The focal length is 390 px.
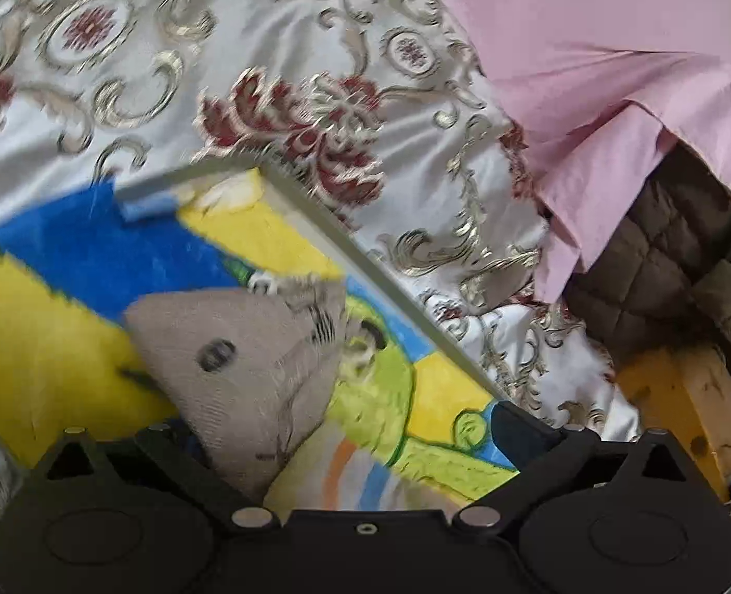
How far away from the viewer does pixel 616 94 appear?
534 millimetres

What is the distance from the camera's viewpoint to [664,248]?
1.520 feet

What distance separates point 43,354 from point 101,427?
4.0cm

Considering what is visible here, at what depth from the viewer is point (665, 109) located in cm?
38.7

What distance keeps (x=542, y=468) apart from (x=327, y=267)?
22.9 centimetres

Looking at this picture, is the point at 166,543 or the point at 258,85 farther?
the point at 258,85

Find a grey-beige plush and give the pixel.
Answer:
(242,369)

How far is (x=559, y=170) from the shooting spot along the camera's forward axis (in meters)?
0.47

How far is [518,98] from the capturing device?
62.7 centimetres

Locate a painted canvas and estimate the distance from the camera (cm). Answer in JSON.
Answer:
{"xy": [445, 385], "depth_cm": 29.1}

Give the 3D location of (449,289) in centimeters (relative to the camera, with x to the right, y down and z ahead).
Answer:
(7.8, -0.7, 35.5)

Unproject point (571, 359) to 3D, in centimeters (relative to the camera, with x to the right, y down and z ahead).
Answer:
(24.4, 7.2, 41.2)

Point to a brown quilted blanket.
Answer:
[701, 244]

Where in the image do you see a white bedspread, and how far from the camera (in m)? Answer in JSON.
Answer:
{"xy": [258, 47], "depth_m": 0.255}

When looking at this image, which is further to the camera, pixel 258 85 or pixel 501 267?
pixel 501 267

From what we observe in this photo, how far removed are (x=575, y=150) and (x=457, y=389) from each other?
392mm

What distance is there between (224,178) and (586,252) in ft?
1.49

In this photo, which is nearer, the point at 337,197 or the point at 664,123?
the point at 337,197

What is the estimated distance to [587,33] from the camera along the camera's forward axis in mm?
547

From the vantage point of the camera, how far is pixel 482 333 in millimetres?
336

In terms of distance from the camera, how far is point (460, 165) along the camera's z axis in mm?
333
